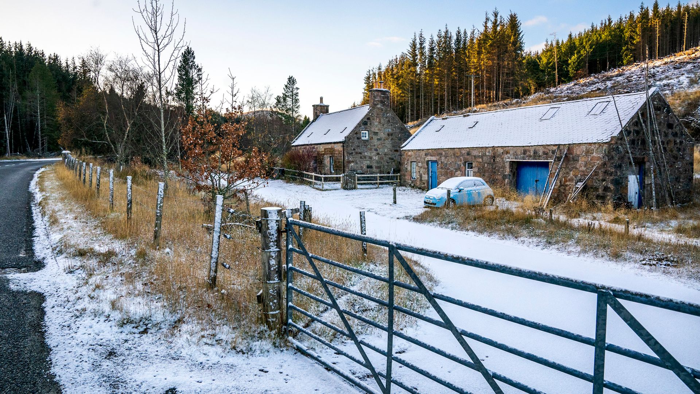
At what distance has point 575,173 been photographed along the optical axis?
58.1 feet

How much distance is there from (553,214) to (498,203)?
10.3ft

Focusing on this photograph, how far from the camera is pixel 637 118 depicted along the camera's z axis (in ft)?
56.5

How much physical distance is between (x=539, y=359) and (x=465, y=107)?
2696 inches

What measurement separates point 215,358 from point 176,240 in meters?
4.81

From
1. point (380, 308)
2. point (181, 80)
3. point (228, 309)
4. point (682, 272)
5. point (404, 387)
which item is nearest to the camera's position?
point (404, 387)

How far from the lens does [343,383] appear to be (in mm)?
3857

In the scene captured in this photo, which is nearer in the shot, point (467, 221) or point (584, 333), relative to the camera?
point (584, 333)

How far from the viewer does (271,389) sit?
12.1 ft

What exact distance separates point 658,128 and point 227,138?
19.8 metres

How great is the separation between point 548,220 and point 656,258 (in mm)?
3741

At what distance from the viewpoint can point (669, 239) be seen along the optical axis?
10.4 meters

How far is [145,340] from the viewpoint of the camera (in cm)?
458

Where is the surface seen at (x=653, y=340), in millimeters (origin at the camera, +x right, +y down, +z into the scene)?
(1387, 656, 1716)

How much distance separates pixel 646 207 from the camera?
660 inches

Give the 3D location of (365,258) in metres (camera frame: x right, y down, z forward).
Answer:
(0.35, 1.36, 8.37)

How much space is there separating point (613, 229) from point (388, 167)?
2140 cm

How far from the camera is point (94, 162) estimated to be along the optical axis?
24.1 m

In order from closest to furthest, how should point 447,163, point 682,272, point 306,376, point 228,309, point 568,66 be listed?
point 306,376
point 228,309
point 682,272
point 447,163
point 568,66

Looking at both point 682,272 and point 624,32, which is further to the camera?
point 624,32

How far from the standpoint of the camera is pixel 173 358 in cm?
420

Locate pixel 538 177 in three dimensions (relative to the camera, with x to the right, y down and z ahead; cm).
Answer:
(993, -101, 1973)

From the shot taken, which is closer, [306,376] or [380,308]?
[306,376]
